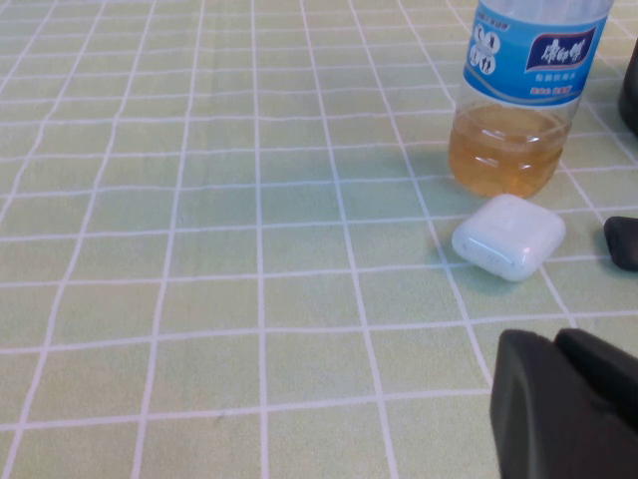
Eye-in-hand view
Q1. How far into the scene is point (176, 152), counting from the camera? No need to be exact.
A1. ~38cm

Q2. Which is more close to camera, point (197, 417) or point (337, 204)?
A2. point (197, 417)

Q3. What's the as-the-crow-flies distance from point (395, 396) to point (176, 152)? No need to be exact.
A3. ~22cm

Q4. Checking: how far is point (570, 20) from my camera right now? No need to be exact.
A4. ~28cm

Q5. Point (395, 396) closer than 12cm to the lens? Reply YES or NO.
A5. NO

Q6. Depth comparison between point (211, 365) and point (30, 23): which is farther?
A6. point (30, 23)

